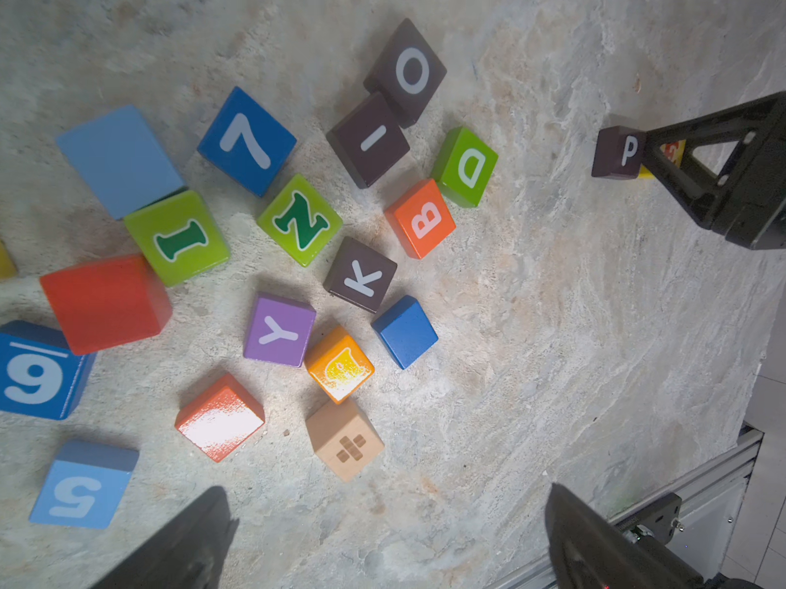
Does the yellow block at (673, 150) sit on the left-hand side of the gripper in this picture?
no
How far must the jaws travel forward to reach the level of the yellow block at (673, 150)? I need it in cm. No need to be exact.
approx. 20 centimeters
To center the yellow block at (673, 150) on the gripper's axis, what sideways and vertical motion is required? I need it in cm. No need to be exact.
right by 21 centimeters and up by 8 centimeters
